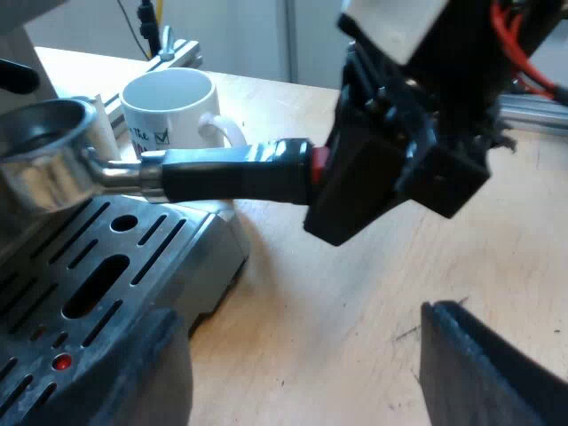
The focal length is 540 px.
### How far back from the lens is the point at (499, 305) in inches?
The point at (499, 305) sits about 15.2 inches away.

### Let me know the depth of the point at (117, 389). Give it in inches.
The depth is 3.3 inches.

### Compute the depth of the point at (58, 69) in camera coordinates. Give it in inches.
About 28.0 inches from the camera.

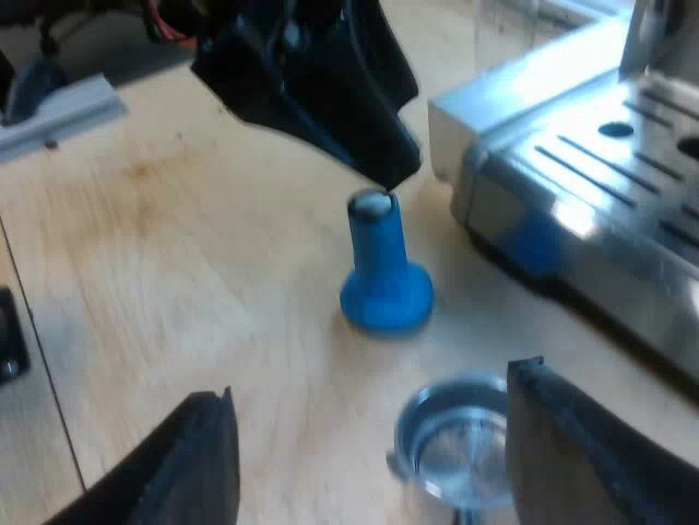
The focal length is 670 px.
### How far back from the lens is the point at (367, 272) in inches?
The point at (367, 272) sits about 13.0 inches away.

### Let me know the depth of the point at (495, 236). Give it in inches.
The depth is 14.1 inches.

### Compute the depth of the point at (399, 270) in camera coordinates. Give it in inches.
About 13.1 inches from the camera.

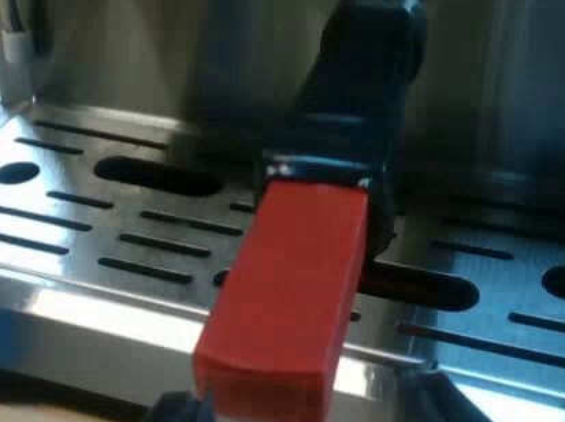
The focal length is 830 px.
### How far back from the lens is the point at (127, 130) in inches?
The point at (127, 130) sits about 14.8 inches away.

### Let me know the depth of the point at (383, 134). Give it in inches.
The depth is 6.4 inches.

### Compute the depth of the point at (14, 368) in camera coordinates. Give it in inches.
About 11.6 inches from the camera.

